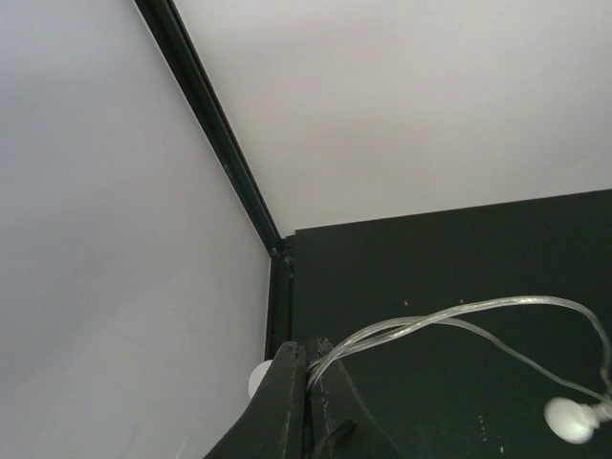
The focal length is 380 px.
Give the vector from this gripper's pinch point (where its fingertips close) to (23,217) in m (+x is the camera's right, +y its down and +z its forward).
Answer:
(-0.178, -0.042, 0.136)

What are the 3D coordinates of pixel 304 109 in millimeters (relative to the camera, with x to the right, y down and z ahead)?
(-5, -175, 538)

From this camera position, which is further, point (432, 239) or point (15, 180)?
point (432, 239)

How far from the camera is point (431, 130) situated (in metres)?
0.565

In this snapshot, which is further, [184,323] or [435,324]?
[435,324]

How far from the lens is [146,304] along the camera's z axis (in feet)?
1.138

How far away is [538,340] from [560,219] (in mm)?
233

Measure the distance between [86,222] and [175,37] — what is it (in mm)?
262

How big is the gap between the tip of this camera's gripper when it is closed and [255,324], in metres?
0.571

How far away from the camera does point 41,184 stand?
24.9cm

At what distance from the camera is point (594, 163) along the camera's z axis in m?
0.614

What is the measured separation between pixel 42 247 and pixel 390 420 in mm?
467

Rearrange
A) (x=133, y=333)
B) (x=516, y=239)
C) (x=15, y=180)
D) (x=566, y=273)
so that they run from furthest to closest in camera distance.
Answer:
(x=516, y=239) > (x=566, y=273) > (x=133, y=333) > (x=15, y=180)

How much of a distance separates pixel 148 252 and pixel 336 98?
0.325 meters

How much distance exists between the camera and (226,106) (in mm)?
534

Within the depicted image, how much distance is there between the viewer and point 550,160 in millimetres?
607

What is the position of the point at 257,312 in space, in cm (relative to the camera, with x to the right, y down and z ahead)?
(-8.8, 14.1, 66.0)

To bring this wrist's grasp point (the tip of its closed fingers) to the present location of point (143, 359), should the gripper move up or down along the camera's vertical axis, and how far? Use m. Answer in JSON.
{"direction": "down", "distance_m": 0.080}

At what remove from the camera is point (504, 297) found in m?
0.581

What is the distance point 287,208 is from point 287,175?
8.6 centimetres

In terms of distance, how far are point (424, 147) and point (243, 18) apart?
322 millimetres

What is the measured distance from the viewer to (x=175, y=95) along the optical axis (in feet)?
1.511

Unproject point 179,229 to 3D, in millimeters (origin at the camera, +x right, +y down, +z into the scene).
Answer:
(-146, -2, 427)

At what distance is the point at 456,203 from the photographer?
69.0 cm

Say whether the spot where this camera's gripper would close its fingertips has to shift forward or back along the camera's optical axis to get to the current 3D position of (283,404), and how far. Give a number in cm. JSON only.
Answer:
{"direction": "back", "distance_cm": 3.4}

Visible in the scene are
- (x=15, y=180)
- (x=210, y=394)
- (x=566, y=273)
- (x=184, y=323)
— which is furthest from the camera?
(x=566, y=273)

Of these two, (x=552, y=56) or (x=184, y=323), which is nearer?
(x=184, y=323)
